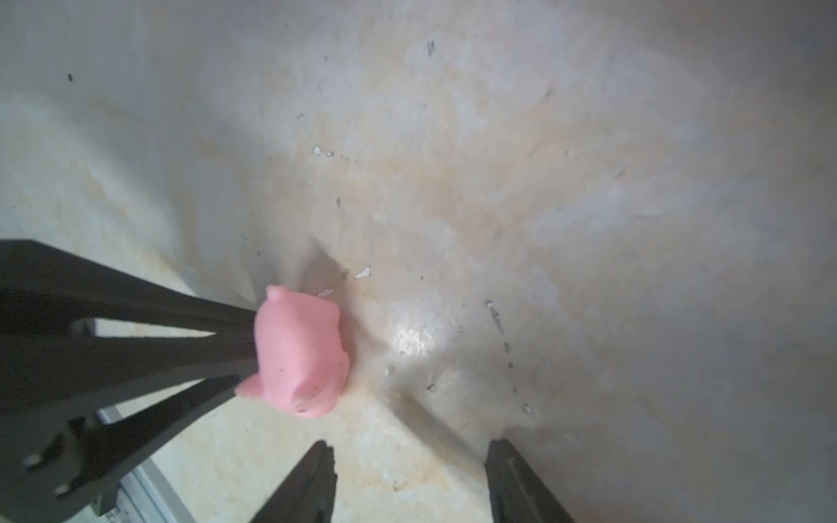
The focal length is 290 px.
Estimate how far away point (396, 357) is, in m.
0.109
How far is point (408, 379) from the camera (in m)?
0.108
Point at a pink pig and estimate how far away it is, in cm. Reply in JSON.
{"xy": [301, 354], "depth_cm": 9.7}
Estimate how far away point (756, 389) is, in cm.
6.6
